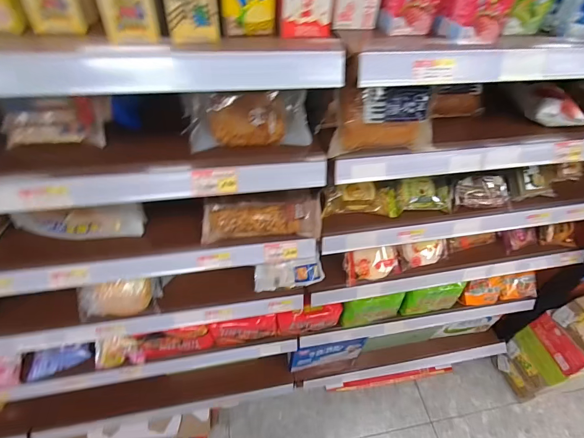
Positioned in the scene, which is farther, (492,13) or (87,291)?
(87,291)

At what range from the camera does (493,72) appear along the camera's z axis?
477mm

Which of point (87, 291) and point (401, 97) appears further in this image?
point (87, 291)

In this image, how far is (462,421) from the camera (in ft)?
4.159

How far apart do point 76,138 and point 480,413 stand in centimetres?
158.8

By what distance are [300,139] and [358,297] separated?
0.502 m

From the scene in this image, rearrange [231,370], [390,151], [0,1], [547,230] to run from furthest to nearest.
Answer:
[231,370], [547,230], [390,151], [0,1]

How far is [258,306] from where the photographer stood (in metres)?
0.820

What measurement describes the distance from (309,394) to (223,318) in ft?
2.243

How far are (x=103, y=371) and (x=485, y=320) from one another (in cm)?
131.2

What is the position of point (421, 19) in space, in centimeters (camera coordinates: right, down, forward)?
(19.1, -29.4, 48.5)

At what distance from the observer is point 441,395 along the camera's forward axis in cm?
131.7

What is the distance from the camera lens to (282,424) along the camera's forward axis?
4.015 feet

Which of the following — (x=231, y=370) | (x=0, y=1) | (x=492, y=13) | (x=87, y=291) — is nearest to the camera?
(x=0, y=1)

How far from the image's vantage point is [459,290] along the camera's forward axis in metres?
1.045

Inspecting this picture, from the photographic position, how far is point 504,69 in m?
0.482

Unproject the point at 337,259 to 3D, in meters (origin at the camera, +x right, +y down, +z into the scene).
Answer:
(0.122, 0.109, 0.893)

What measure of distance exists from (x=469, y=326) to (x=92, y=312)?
1266 mm

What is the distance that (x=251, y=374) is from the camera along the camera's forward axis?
1226 millimetres

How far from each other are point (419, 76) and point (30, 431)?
4.770ft

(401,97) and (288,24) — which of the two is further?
(401,97)

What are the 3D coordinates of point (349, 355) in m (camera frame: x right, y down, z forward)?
(0.220, 0.519, 1.257)

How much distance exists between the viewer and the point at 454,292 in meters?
1.037
